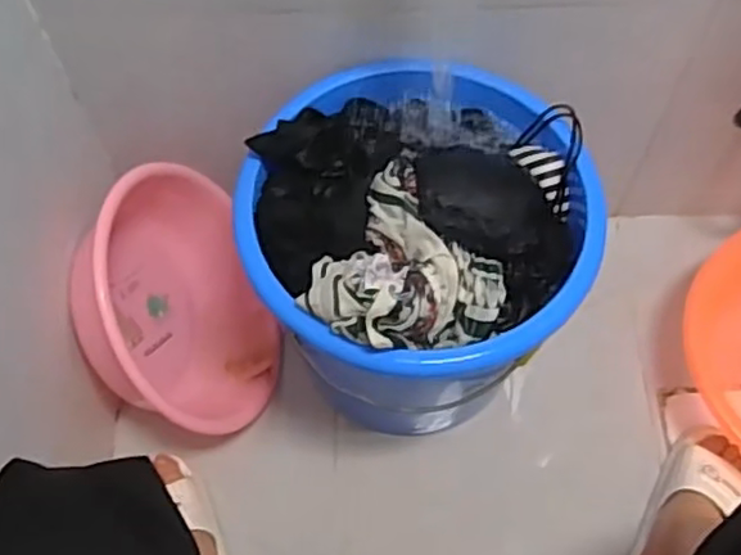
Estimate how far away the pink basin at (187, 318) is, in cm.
92.9
